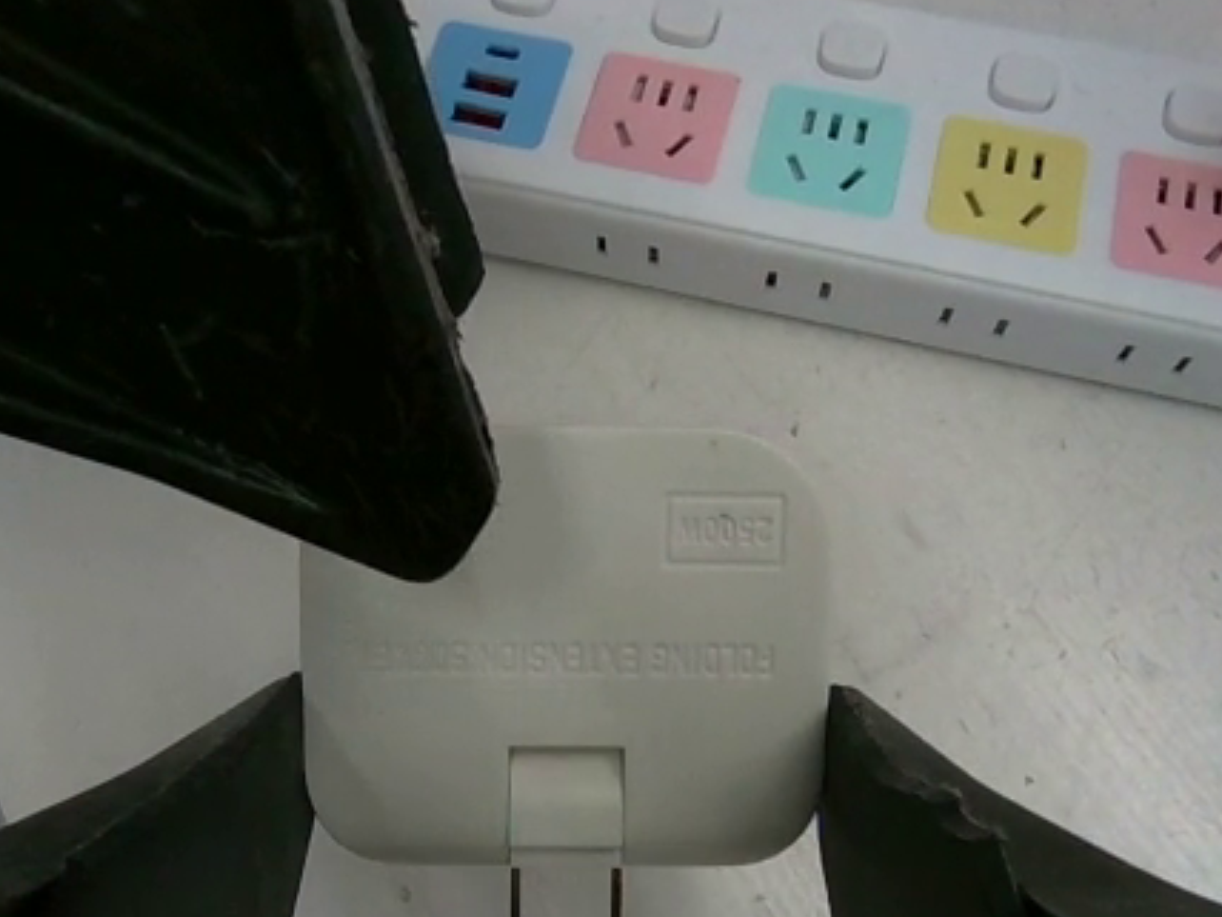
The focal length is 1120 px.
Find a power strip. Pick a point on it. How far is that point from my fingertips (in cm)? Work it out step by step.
Where the fingertips would meet: pixel (567, 713), depth ≈ 14.9 cm
Power strip: pixel (895, 172), depth ≈ 26.1 cm
Forward = object depth - fingertip depth = 26.1 - 14.9 = 11.2 cm
Right of the fingertips ≈ 7.2 cm
Down from the fingertips ≈ -11.4 cm
Straight-line distance = √(forward² + right² + down²) = √(11.2² + 7.2² + (-11.4)²) = 17.5 cm
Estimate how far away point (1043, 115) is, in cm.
26.5
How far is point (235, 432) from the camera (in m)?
0.096
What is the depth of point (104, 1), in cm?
7.8
